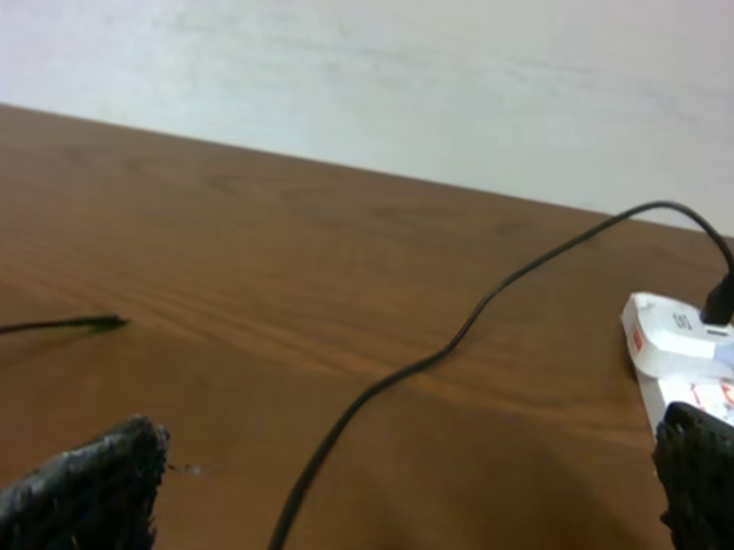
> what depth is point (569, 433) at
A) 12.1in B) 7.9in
A
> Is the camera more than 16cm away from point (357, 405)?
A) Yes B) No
A
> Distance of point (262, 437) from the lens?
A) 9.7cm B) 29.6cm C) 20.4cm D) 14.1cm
B
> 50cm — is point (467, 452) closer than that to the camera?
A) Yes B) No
A
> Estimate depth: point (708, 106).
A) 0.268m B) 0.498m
B
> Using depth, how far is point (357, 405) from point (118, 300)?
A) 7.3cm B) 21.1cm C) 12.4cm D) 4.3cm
B
